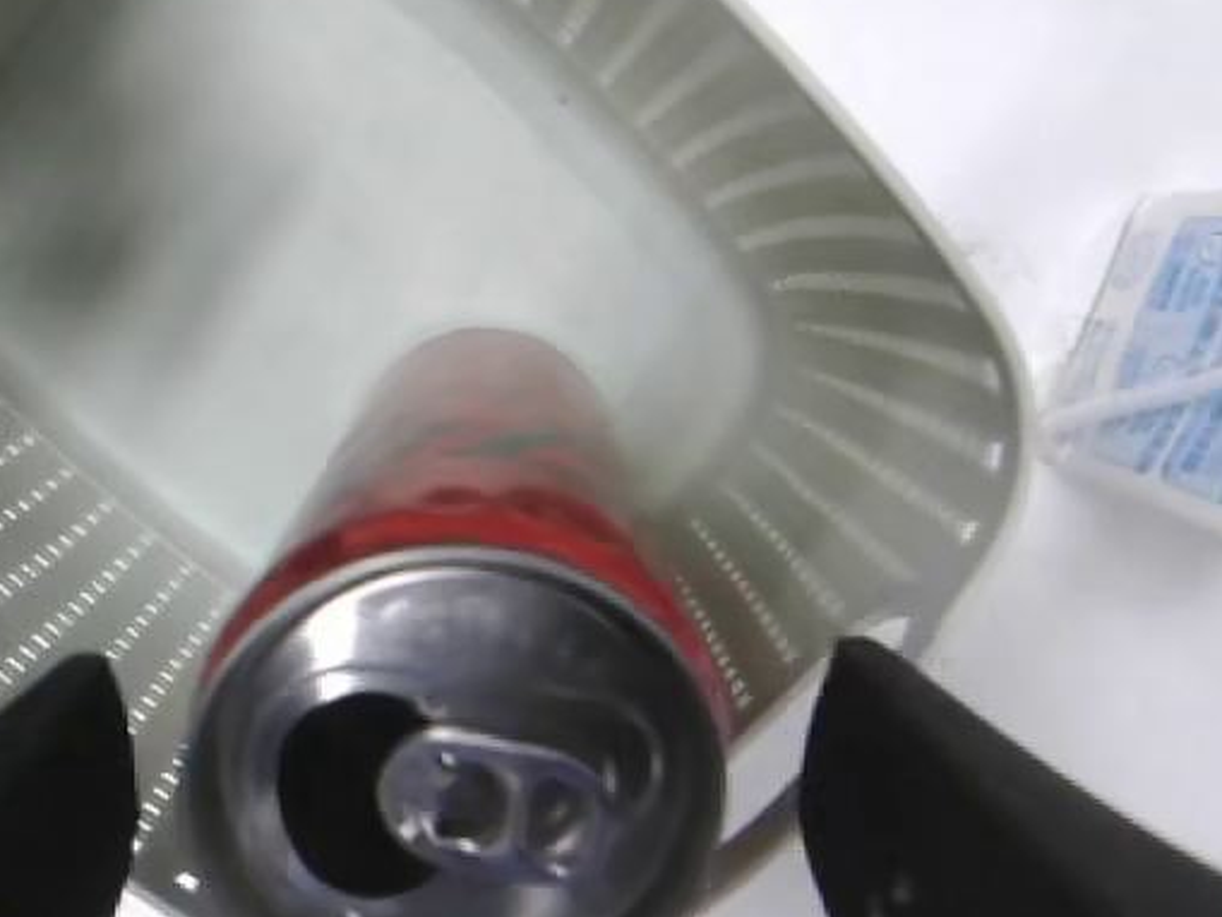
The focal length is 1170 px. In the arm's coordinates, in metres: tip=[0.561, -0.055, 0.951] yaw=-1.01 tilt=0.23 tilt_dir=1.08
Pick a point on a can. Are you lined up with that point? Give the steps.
Can: at (457, 757)
Going straight down, the gripper lands at: (474, 746)
Offset right in the image: about 0.002 m
Offset up in the image: about 0.011 m
Image right, in the arm's axes = (cos(yaw), sin(yaw)) = (cos(-1.01), sin(-1.01)) = (0.532, -0.847)
Image up, in the arm's axes = (-sin(yaw), cos(yaw)) = (0.847, 0.532)
Move = offset right * image right + offset up * image up = 0.002 * (0.532, -0.847) + 0.011 * (0.847, 0.532) = (0.010, 0.004) m
Goal = tip + move = (0.561, -0.055) + (0.010, 0.004) = (0.571, -0.051) m
Distance to move = sqrt(0.010^2 + 0.004^2) = 0.011 m
Lined up (within 0.02 m)? 0.011 < 0.02, so yes
